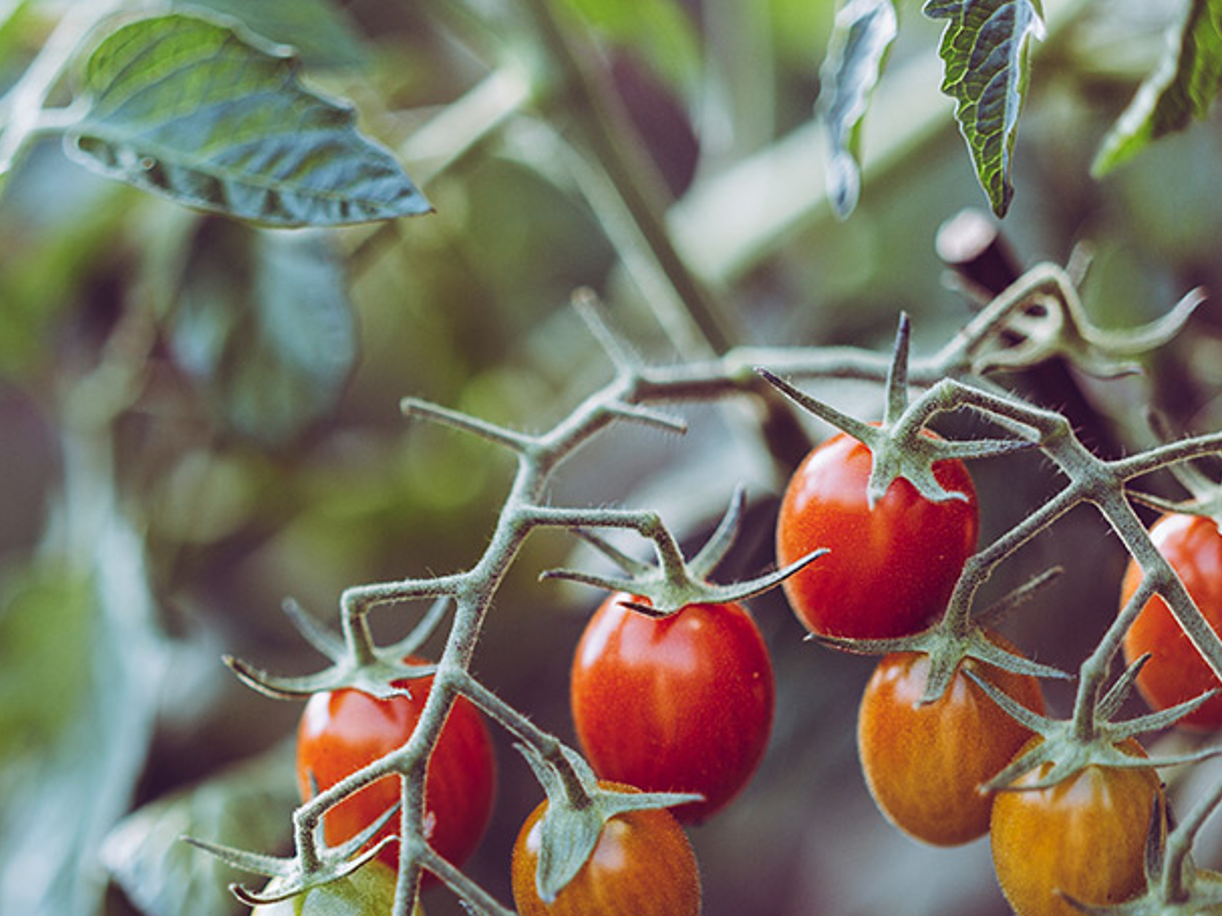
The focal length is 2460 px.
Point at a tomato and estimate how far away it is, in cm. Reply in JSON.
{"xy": [673, 701], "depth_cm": 35.8}
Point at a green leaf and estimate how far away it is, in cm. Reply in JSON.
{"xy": [232, 129], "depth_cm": 38.7}
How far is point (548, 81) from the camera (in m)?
0.49
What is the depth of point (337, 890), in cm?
34.0
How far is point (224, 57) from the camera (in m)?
0.40
